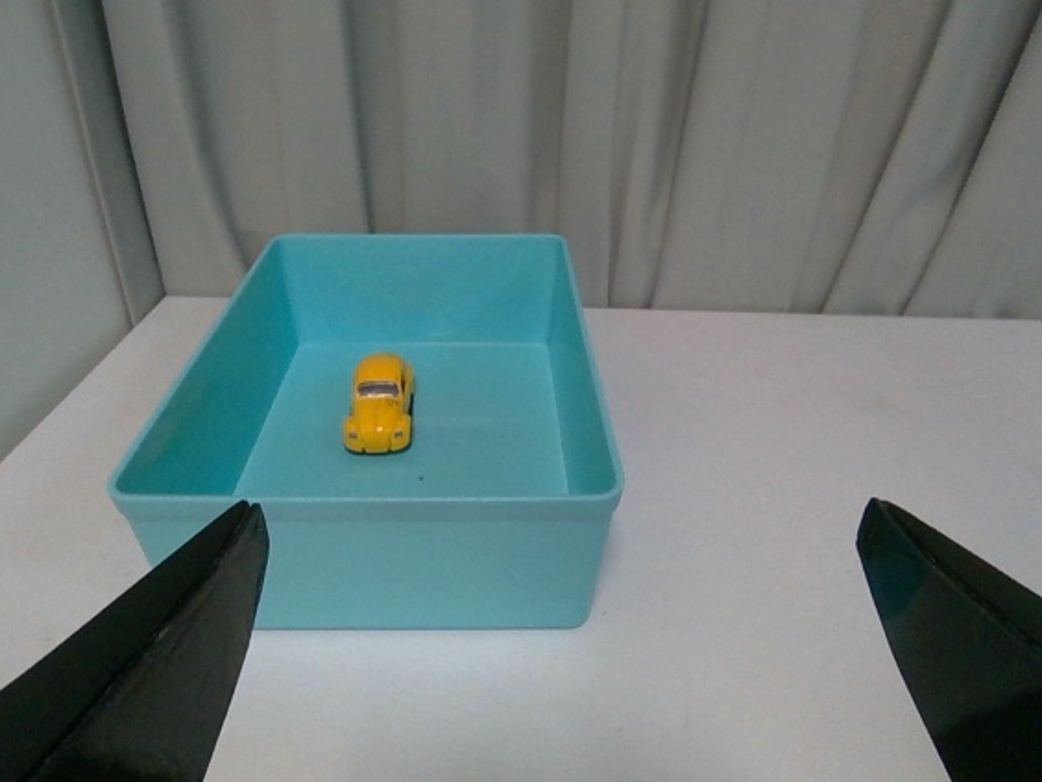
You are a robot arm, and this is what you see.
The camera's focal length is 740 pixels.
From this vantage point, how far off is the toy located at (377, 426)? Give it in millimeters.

Estimated at 498mm.

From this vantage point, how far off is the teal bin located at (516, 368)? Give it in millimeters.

Estimated at 611mm.

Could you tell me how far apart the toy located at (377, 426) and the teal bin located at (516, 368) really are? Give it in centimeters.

I get 15.3cm.

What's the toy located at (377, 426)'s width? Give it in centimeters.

roughly 4.3cm

